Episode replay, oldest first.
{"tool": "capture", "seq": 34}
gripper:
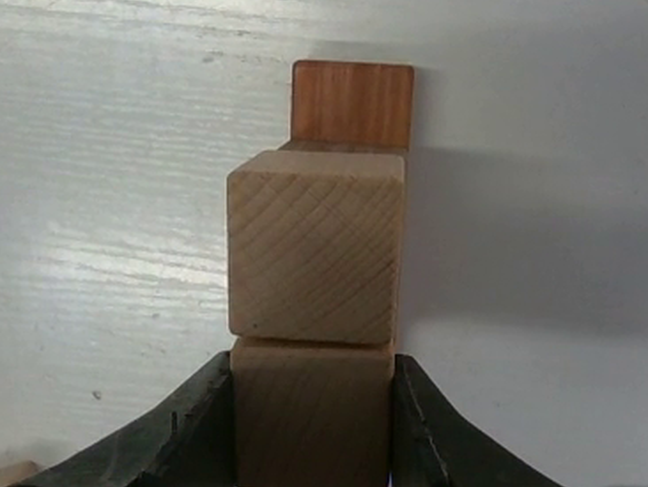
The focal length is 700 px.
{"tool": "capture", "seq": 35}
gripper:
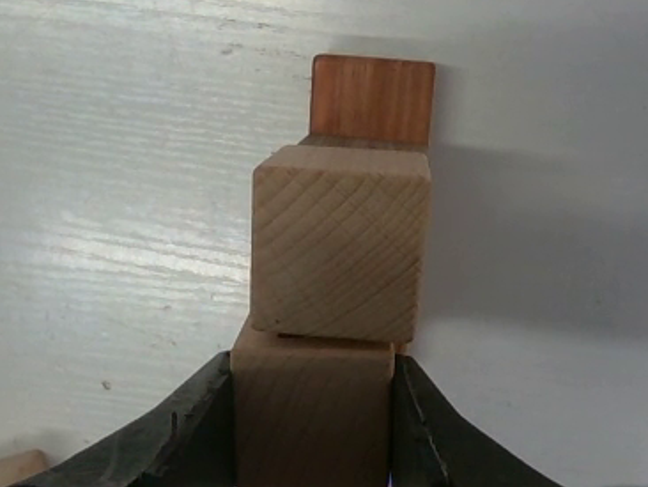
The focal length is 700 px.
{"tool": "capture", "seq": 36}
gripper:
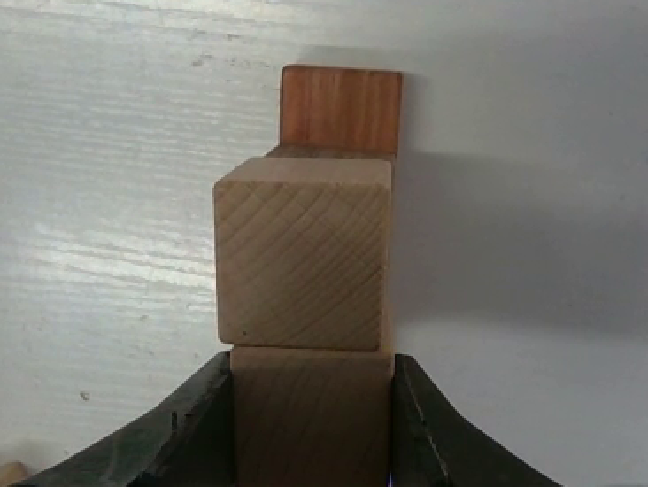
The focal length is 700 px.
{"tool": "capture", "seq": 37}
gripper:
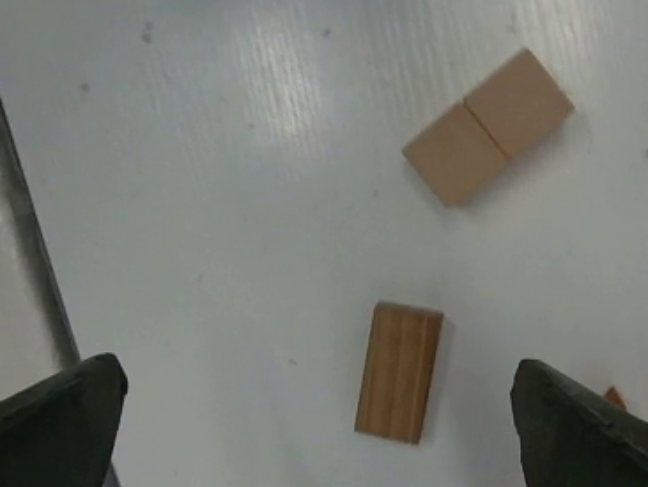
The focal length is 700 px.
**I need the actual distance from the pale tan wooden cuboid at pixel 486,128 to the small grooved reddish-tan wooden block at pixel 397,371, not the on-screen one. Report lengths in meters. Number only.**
0.110

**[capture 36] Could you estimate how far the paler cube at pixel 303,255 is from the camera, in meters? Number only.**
0.121

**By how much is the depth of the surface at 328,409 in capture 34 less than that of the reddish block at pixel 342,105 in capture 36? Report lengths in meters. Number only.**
0.045

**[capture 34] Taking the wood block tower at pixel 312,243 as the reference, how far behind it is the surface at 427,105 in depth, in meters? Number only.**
0.063

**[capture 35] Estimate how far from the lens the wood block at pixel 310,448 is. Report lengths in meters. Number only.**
0.129

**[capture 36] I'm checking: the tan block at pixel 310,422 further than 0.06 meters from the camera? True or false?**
true

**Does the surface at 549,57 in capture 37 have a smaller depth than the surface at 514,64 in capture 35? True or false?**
false

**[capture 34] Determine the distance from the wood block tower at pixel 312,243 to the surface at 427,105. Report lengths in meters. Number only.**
0.078

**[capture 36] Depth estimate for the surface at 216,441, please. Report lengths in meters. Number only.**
0.116

